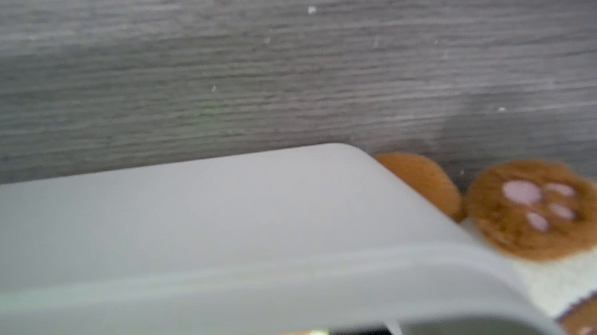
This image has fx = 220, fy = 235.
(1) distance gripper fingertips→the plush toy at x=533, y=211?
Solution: 8.4 centimeters
